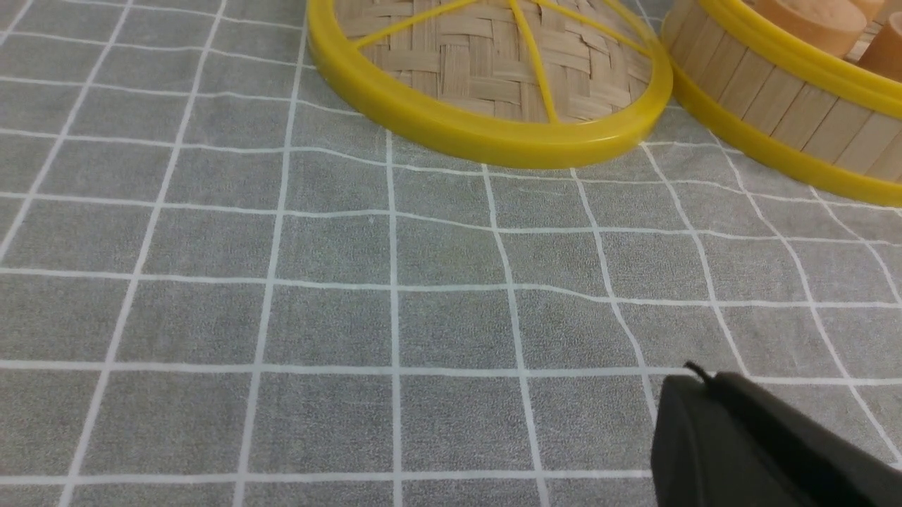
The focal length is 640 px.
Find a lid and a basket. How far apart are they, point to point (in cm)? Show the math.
Lid: at (487, 71), depth ~ 34.2 cm
Basket: at (781, 98), depth ~ 35.7 cm
Difference in the image plane ~ 16.6 cm
Depth difference = 35.7 - 34.2 = 1.5 cm
Straight-line distance = sqrt(difference in the image plane**2 + depth difference**2) = sqrt(16.6**2 + 1.5**2) = 16.7 cm
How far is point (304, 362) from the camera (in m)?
0.23
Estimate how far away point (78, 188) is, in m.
0.27
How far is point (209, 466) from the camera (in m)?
0.20
